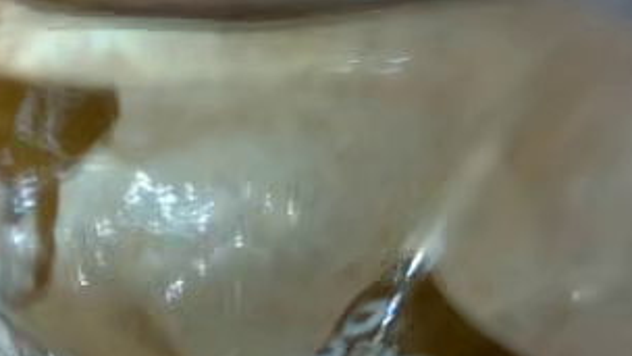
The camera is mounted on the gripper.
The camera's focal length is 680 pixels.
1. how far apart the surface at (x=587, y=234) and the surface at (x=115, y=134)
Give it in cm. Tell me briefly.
The straight-line distance between the surface at (x=587, y=234) and the surface at (x=115, y=134) is 8.7 centimetres.
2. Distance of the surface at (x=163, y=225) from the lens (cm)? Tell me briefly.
The estimated depth of the surface at (x=163, y=225) from the camera is 13.0 centimetres.
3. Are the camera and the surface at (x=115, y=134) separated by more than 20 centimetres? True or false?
false
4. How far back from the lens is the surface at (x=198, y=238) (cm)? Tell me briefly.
From where the picture was taken, the surface at (x=198, y=238) is about 13.0 centimetres away.
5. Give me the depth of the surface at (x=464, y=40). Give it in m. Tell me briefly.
Measured from the camera, the surface at (x=464, y=40) is 0.126 metres away.
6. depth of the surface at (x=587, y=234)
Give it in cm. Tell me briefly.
In this image, the depth of the surface at (x=587, y=234) is roughly 12.9 centimetres.
